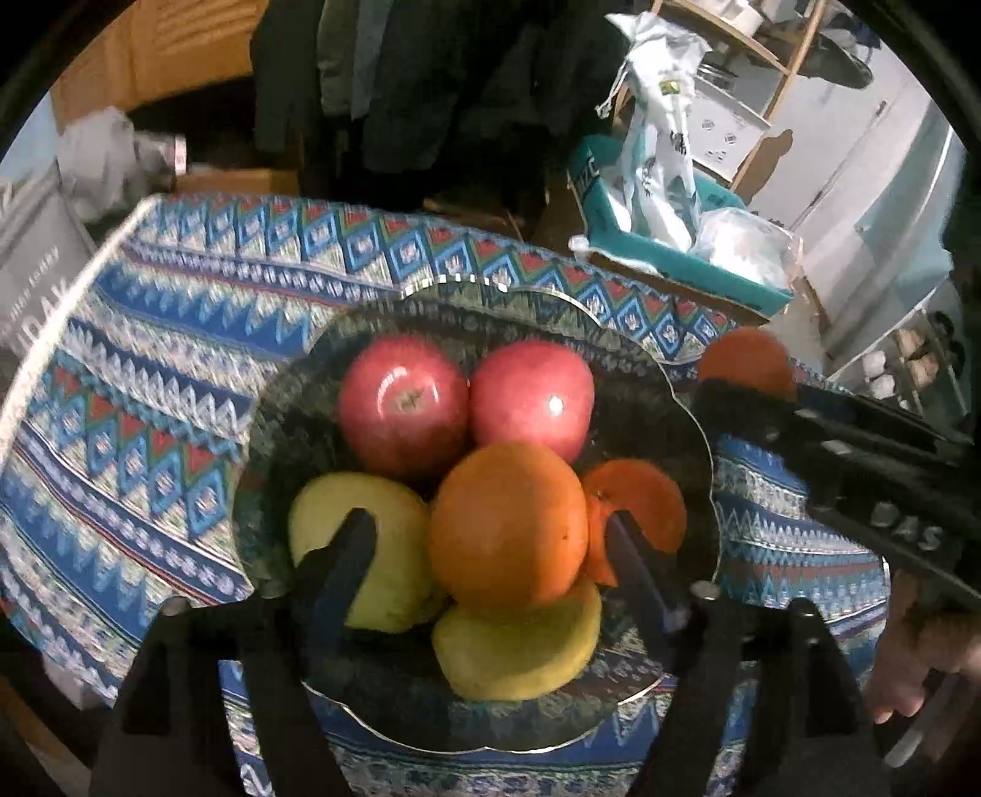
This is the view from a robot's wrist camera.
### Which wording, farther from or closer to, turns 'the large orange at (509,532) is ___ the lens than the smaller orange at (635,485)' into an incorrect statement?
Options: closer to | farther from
farther from

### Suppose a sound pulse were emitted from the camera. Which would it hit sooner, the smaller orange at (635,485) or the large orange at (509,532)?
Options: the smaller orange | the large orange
the large orange

